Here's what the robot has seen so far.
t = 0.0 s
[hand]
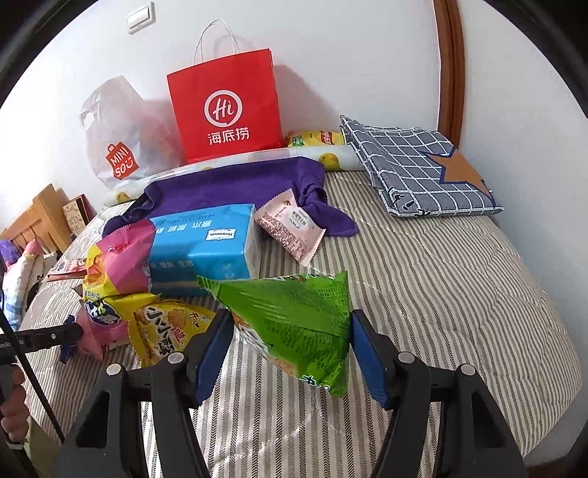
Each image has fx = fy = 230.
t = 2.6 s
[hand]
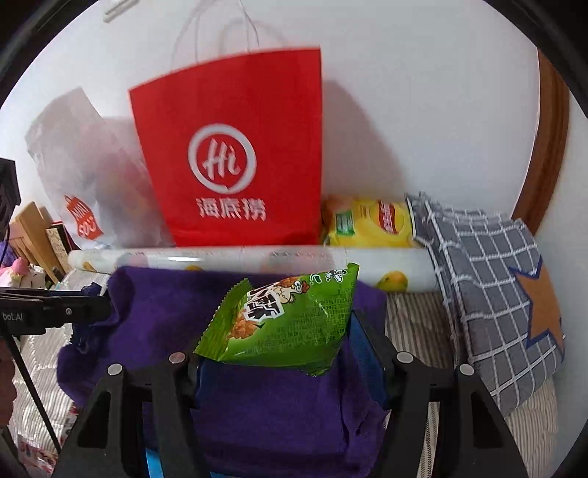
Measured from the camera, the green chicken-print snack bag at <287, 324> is 0.09 m away.
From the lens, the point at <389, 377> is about 0.06 m away.
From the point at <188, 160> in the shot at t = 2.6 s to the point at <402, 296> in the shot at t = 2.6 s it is 0.32 m.
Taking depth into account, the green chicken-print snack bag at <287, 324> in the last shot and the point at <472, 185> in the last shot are 0.44 m apart.
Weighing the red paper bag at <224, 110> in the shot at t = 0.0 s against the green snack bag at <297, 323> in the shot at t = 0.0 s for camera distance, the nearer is the green snack bag.
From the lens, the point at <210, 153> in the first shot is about 0.46 m away.
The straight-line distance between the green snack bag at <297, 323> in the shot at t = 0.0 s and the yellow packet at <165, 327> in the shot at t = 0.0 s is 0.11 m.
